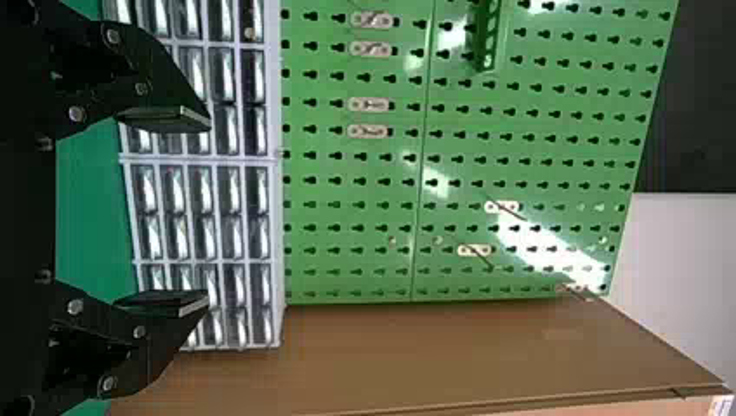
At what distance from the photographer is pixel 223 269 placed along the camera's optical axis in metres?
0.667

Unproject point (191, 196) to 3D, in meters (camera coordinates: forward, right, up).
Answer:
(0.634, -0.302, 0.025)

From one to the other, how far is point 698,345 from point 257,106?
158.7 cm

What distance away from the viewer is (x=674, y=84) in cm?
96.1

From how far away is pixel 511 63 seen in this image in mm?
807

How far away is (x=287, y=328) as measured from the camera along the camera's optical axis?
0.841m

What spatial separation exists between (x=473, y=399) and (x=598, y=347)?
1.211 ft

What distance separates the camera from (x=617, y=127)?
2.876ft

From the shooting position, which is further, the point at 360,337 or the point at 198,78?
the point at 360,337

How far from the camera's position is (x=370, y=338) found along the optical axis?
822 millimetres

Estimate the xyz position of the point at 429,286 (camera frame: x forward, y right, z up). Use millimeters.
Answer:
(940, 150, -189)

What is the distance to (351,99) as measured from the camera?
0.791 m

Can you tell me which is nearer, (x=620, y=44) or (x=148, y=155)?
(x=148, y=155)

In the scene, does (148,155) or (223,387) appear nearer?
(148,155)

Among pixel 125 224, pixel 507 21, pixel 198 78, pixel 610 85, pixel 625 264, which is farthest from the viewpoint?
pixel 625 264

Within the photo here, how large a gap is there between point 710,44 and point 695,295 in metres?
0.773

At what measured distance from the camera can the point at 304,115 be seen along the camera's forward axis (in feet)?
2.593

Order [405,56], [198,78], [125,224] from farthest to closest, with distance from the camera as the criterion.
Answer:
1. [405,56]
2. [125,224]
3. [198,78]

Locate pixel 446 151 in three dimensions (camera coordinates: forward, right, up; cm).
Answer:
(84.7, 17.4, 13.5)

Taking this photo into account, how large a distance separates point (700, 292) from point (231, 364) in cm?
142.5

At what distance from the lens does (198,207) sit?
2.110 feet

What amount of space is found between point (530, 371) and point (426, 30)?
2.374ft

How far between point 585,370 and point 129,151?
94.3 cm
